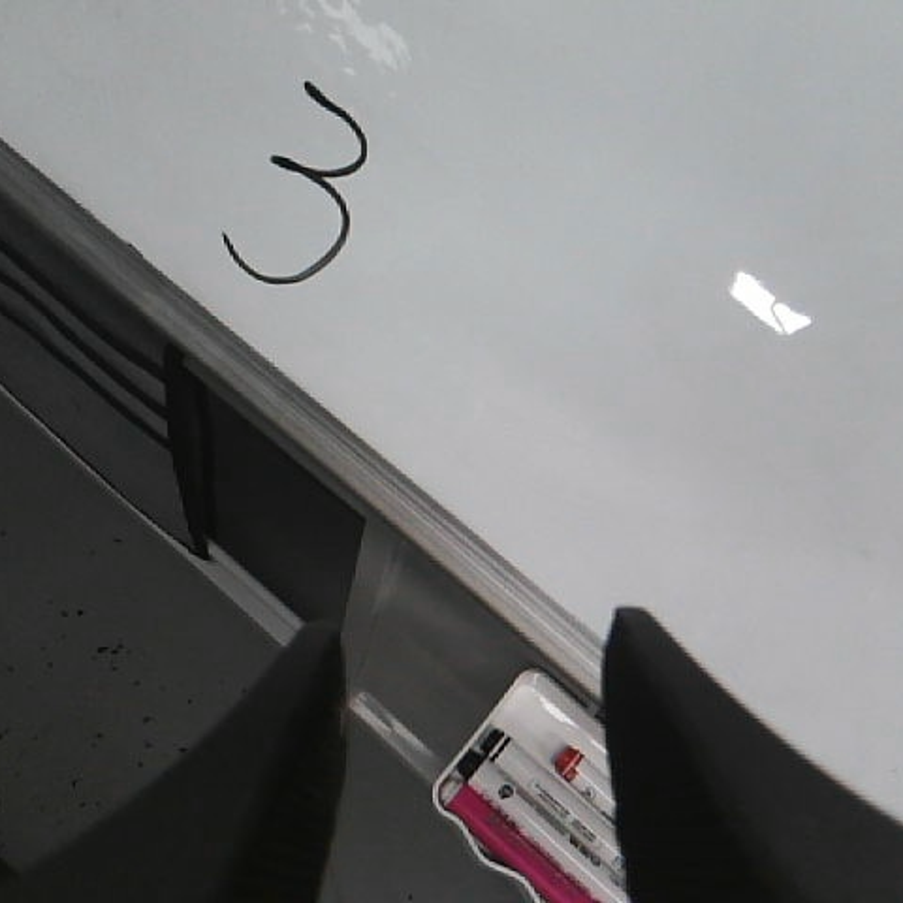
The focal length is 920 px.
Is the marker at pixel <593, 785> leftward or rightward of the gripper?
right
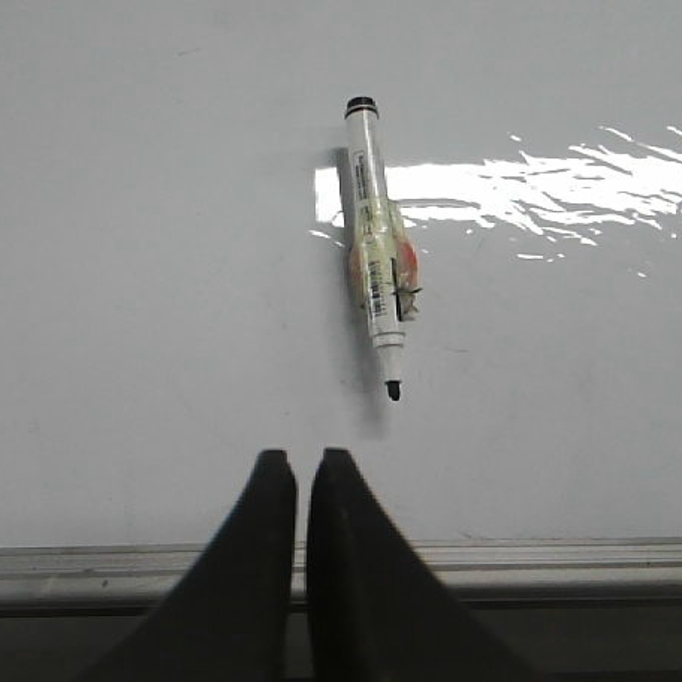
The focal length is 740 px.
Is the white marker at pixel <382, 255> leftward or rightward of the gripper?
right
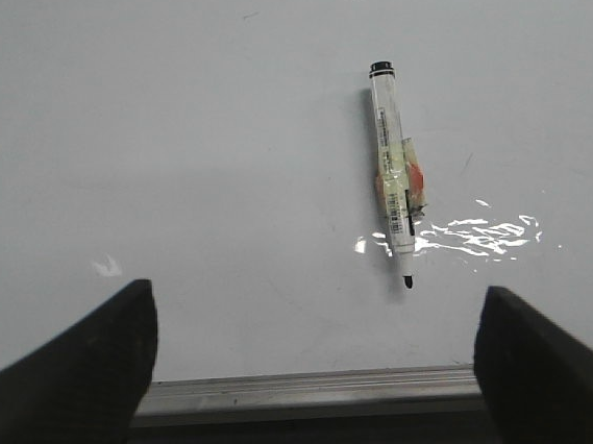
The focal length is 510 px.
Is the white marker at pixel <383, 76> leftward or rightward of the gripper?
right
